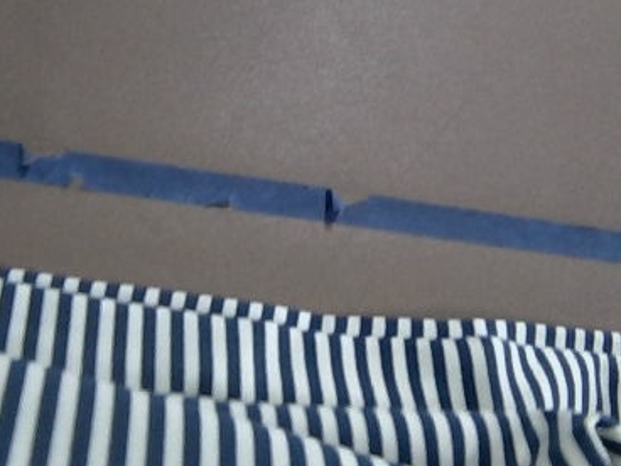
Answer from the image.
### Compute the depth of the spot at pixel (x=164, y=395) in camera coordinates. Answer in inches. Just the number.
6.6

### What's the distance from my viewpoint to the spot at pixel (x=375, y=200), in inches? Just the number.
8.3

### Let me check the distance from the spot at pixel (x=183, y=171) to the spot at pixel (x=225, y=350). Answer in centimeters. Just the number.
4.8

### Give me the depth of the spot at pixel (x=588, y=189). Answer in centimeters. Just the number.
23.2

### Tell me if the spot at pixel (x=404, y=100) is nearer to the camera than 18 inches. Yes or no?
yes

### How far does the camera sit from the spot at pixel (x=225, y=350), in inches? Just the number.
7.0

